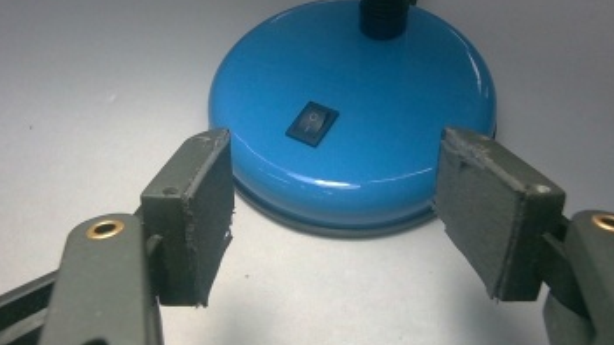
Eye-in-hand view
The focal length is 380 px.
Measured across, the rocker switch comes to 13mm.
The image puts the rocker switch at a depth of 164mm.
